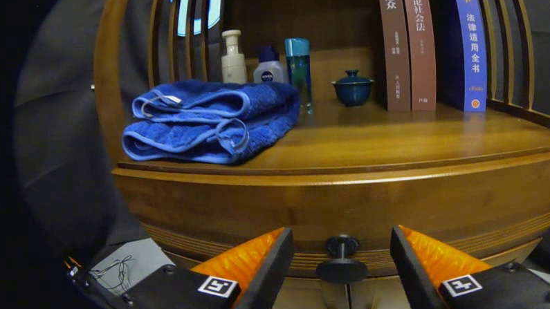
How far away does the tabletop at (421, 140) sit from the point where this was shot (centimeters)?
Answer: 16.9 cm
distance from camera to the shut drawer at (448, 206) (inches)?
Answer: 4.7 in
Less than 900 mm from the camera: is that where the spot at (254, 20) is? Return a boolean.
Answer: True
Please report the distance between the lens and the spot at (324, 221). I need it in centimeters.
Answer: 15.0 cm
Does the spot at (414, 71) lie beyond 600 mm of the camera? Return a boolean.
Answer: False
